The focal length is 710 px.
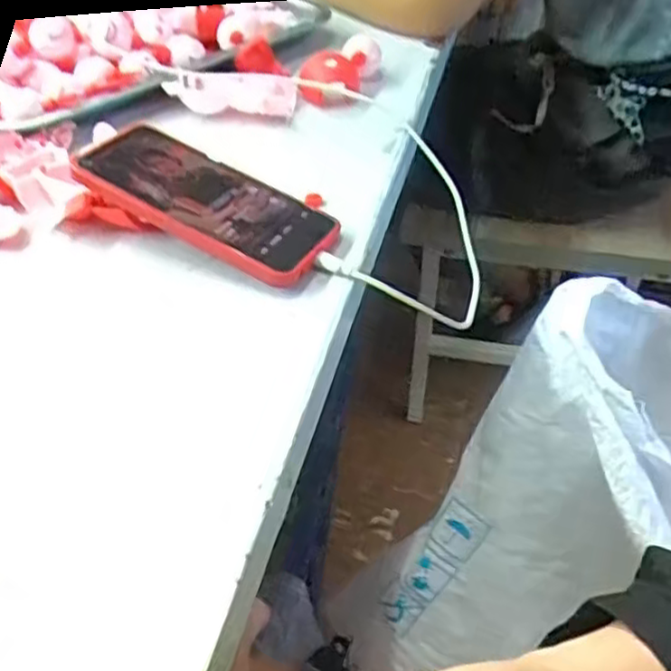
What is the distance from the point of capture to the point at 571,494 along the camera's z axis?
580mm

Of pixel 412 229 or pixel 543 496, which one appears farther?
pixel 412 229

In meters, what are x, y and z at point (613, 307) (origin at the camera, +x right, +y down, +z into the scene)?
(0.237, -0.023, 0.604)

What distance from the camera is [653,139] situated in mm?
795

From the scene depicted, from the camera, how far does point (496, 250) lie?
94.5 centimetres

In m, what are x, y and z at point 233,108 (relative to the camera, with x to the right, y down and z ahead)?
(-0.082, -0.184, 0.573)

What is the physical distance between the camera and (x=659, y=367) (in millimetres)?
651

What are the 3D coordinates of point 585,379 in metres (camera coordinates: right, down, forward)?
(0.178, 0.031, 0.504)

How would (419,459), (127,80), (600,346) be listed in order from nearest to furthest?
(127,80) < (600,346) < (419,459)

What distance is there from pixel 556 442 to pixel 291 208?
284 mm

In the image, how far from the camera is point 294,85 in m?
0.588

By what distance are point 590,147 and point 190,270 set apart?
57.3 centimetres

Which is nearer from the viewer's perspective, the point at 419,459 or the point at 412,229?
the point at 412,229

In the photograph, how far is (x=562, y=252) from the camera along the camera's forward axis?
0.890m

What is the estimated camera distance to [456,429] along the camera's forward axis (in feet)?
4.088

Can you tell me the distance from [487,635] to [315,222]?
0.381 meters

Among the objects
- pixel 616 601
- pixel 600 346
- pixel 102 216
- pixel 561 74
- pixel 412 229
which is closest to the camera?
pixel 616 601

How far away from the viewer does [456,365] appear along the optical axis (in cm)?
113.0

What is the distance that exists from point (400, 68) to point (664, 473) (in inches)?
15.66

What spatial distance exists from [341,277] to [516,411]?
0.728 feet

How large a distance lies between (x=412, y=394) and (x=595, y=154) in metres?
0.539

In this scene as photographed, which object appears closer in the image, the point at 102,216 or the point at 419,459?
the point at 102,216

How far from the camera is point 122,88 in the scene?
0.565 metres
